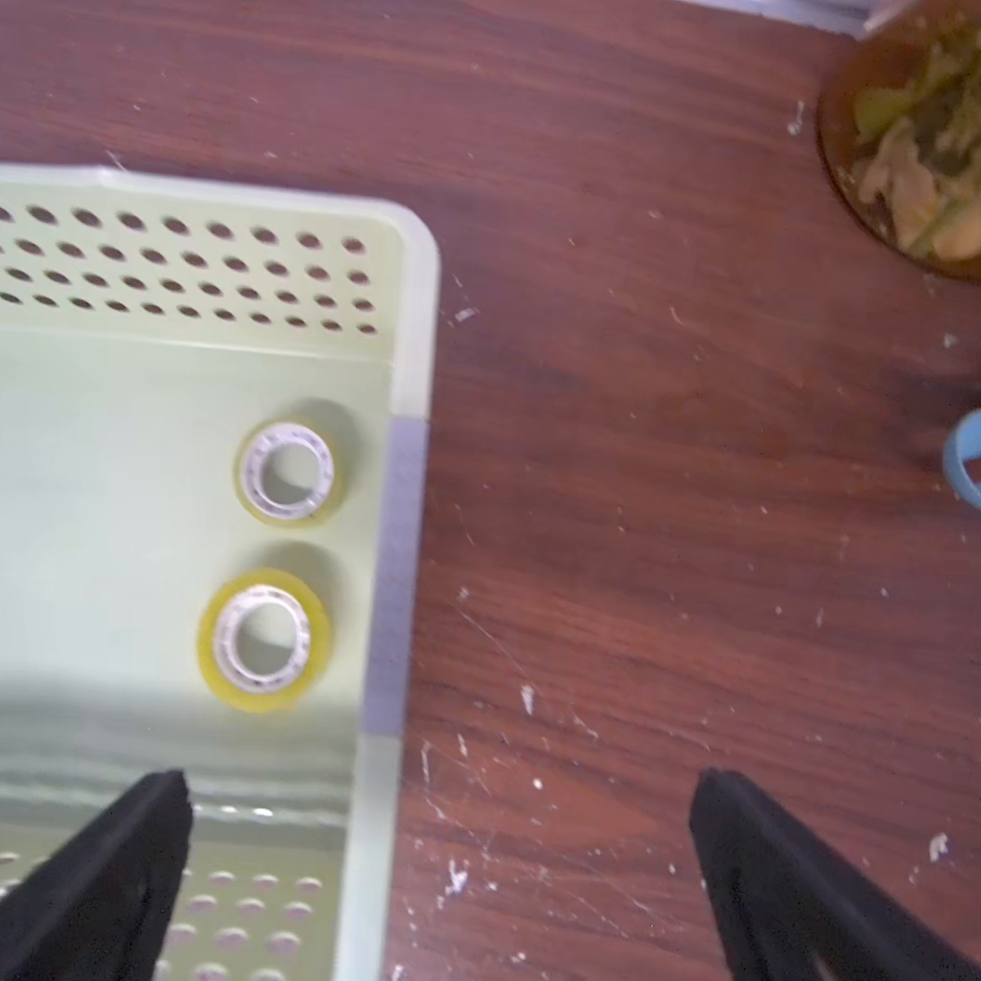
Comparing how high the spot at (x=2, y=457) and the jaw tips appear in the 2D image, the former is higher.
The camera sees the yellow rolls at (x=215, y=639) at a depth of 20.9 centimetres.
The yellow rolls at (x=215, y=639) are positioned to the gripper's left.
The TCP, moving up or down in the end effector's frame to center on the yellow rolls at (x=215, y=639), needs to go 5.2 centimetres down.
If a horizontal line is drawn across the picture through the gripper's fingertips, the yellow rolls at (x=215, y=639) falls above it.
